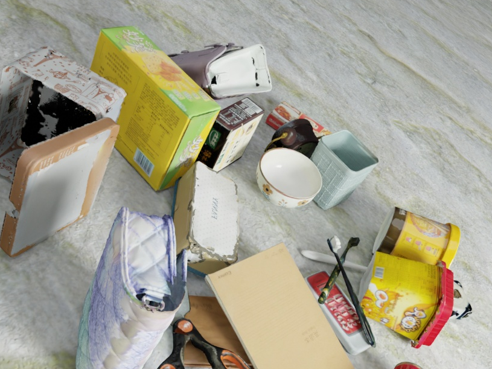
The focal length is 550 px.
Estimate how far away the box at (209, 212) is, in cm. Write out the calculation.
Opposite edges: (201, 162), (201, 276)
Actual span ≈ 16.5 cm
Span in the image = 276 - 162 = 114 px
Distance from the camera = focal length * actual span / span in the image = 550 * 16.5 / 114 = 79.6 cm
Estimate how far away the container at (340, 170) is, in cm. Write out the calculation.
Opposite edges: (313, 201), (367, 147)
Actual span ≈ 13.6 cm
Span in the image = sqrt((367 - 313)^2 + (201 - 147)^2) = 76 px
Distance from the camera = focal length * actual span / span in the image = 550 * 13.6 / 76 = 98.4 cm
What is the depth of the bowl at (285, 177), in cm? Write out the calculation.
Opposite edges: (256, 177), (322, 177)
Actual span ≈ 11.2 cm
Span in the image = 322 - 256 = 66 px
Distance from the camera = focal length * actual span / span in the image = 550 * 11.2 / 66 = 93.3 cm
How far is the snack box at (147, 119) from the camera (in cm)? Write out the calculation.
Opposite edges: (93, 56), (197, 157)
Actual span ≈ 22.3 cm
Span in the image = sqrt((197 - 93)^2 + (157 - 56)^2) = 145 px
Distance from the camera = focal length * actual span / span in the image = 550 * 22.3 / 145 = 84.6 cm
